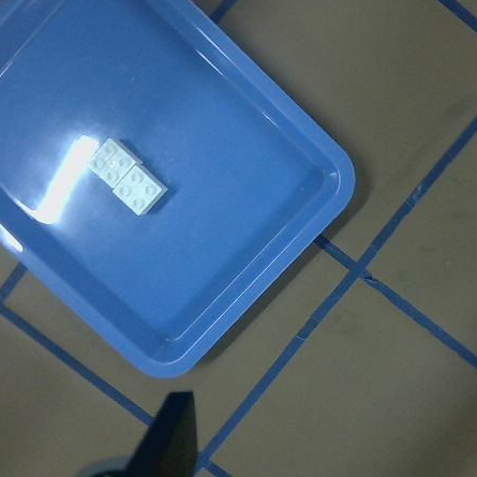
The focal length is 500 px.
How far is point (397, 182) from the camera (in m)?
0.46
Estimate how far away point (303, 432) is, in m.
0.48
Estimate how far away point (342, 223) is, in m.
0.46
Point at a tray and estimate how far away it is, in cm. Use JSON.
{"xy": [239, 92], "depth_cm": 45.2}
